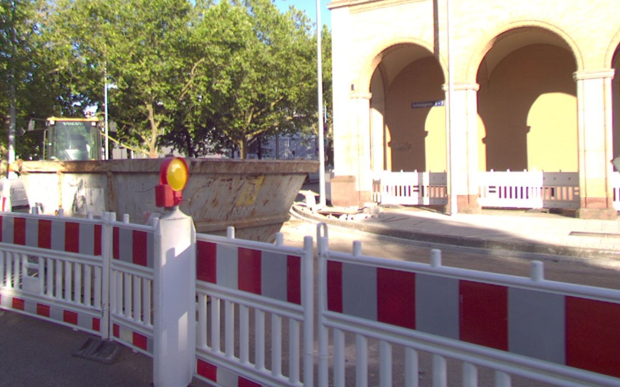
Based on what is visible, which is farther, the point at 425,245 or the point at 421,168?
the point at 421,168

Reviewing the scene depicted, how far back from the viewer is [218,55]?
31751mm

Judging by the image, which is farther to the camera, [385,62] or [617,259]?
[385,62]

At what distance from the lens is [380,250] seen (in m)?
10.7

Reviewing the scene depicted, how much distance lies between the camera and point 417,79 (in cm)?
1816

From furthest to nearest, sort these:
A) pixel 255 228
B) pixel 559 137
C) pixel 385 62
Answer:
pixel 385 62, pixel 559 137, pixel 255 228

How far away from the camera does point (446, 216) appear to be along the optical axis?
14.5 metres

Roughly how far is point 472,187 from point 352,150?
11.5ft

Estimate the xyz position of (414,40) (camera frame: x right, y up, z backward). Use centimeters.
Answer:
(286, 409, -1489)

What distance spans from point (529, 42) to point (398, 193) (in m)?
5.80

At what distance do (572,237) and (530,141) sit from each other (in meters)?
6.54

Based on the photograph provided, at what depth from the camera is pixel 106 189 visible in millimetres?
5475

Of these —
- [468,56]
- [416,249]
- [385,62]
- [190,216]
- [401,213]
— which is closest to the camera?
[190,216]

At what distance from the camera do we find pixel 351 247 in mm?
10966

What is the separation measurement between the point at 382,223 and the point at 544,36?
7.68 m

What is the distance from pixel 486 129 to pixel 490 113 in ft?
1.68

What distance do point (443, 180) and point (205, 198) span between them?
11809 mm

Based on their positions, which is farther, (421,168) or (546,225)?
(421,168)

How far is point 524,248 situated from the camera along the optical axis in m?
10.1

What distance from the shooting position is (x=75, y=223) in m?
5.84

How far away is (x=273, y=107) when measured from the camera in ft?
153

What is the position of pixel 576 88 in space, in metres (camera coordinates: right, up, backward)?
(7.59, 2.97, -16.05)

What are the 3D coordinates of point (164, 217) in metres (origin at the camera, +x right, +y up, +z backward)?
(-1.36, -0.22, -4.94)
